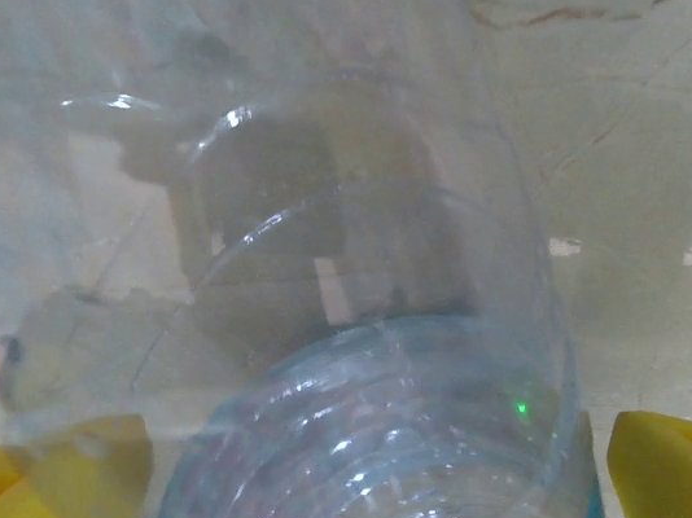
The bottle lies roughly 4 centimetres from the fingertips.
